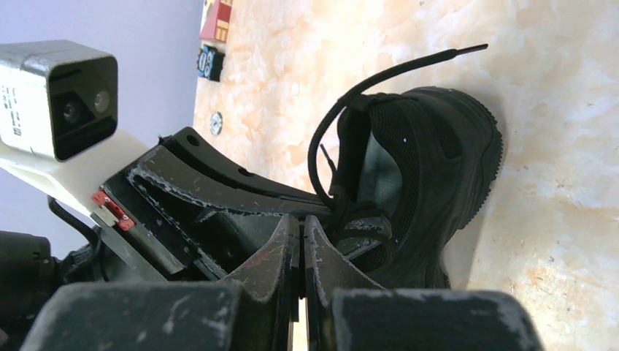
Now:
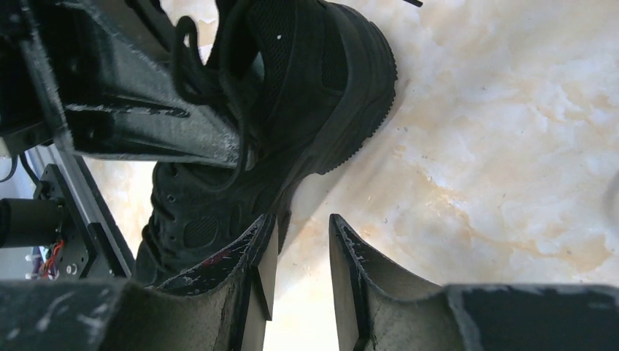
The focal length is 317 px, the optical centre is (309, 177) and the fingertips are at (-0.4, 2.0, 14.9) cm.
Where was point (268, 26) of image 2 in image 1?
[394, 136]
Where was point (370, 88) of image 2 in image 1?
[480, 141]
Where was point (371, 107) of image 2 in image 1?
[486, 154]
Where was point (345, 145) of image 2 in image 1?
[476, 196]
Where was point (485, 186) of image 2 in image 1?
out of view
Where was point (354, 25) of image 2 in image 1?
[444, 100]
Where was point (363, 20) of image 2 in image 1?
[446, 92]
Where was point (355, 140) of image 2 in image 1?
[482, 188]
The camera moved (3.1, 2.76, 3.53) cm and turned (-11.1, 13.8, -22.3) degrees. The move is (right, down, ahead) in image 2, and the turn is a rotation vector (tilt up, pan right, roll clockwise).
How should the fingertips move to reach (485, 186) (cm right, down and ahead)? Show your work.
In image 1: out of view, so can't triangulate
Estimated depth ≈ 17.8 cm
Right of the camera = (x − centre x) × depth / focal length = (485 − 309) × 17.8 / 317 = 9.9 cm
Down from the camera = (y − centre y) × depth / focal length = (186 − 177) × 17.8 / 317 = 0.5 cm
From the fingertips = (right, down, depth) − fingertips = (9.9, 0.5, 17.8) − (-0.4, 2.0, 14.9) = (10.3, -1.5, 2.9) cm
Between the fingers? no
